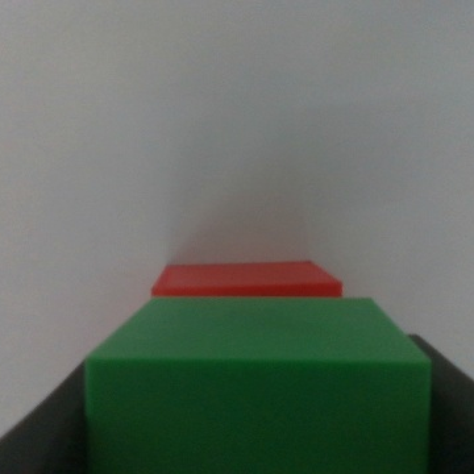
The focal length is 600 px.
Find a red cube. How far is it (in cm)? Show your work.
Position in the image: (246, 279)
Opposite edges: (157, 279), (339, 279)
Apparent size = 339 − 157 = 182 px
Real size ≈ 5.9 cm
Depth = focal length × real size ÷ apparent size = 600 × 5.9 ÷ 182 = 19.5 cm
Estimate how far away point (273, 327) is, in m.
0.119
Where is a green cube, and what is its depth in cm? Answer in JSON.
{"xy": [257, 383], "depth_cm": 9.4}
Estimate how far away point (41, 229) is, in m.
0.195
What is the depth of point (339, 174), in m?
0.204
